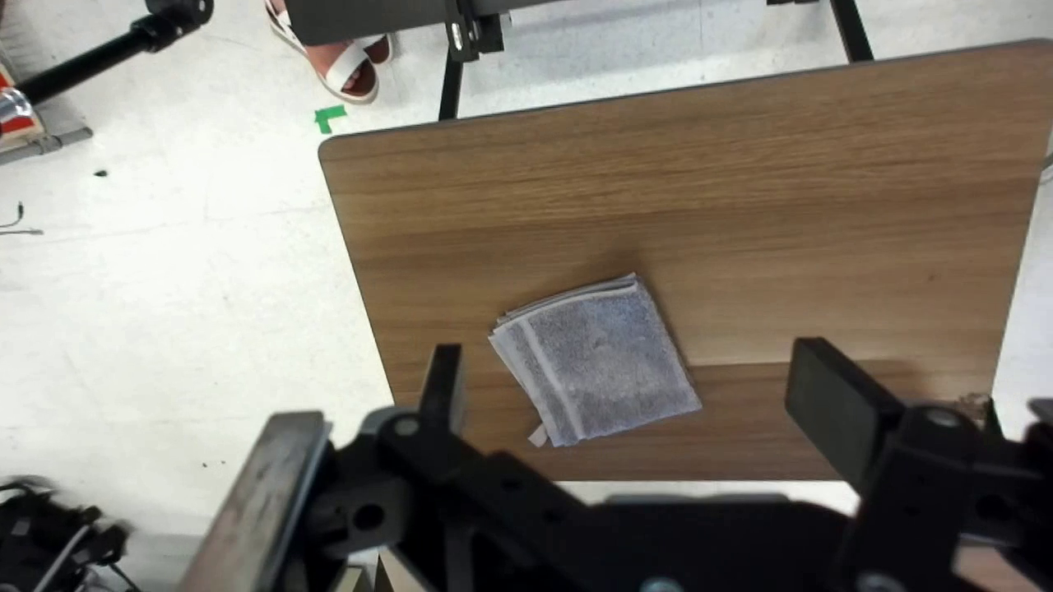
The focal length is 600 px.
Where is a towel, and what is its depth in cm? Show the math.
Position in the image: (605, 363)
Edges: (524, 389), (670, 337)
Size in pixels = √((670 − 524)² + (389 − 337)²) = 155 px
Actual size ≈ 16.4 cm
Distance = focal length × actual size / size in pixels = 600 × 16.4 / 155 = 63.5 cm
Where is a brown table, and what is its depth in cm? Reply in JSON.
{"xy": [740, 205], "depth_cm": 54.7}
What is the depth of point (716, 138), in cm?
52.5
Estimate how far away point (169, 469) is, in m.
2.00
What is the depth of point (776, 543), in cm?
8.8
